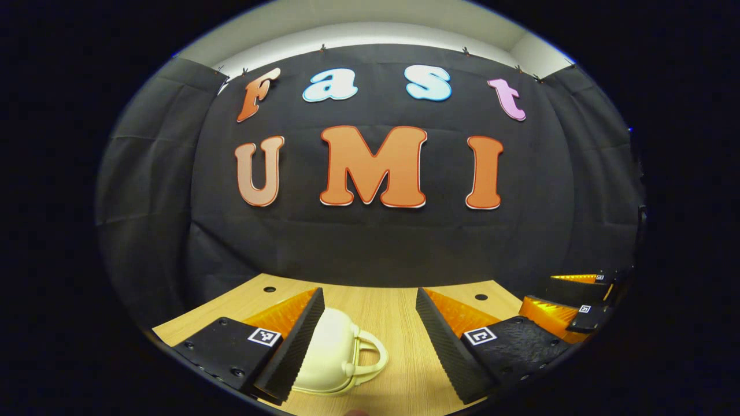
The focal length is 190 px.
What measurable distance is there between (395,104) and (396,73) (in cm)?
19.2

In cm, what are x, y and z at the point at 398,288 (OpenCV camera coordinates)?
(12.3, 37.4, 72.2)

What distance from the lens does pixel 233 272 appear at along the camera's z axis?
2.442 feet

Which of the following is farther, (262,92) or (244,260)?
(244,260)

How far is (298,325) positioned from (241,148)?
2.769ft

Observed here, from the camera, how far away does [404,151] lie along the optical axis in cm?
60.0

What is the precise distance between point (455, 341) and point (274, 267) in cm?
87.9

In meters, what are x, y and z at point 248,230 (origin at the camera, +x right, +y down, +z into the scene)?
(-0.547, 0.099, 0.711)

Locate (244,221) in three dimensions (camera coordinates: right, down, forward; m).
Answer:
(-0.563, 0.052, 0.702)

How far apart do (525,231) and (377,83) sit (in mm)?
955

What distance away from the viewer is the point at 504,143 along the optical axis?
56.0 centimetres

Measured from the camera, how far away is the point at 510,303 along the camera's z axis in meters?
0.46

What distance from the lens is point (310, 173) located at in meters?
0.64

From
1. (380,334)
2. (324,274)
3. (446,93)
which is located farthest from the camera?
(324,274)

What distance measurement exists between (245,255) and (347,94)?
929 mm

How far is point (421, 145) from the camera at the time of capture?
591 mm

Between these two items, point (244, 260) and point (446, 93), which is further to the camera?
point (244, 260)

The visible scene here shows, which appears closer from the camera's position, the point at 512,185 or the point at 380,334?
the point at 380,334

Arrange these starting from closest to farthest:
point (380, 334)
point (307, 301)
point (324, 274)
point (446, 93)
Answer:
point (307, 301)
point (380, 334)
point (446, 93)
point (324, 274)

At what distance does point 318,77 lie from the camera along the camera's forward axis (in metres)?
0.55

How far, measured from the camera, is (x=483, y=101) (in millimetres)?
527

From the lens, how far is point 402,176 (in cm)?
61.6

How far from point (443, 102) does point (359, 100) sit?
325 millimetres
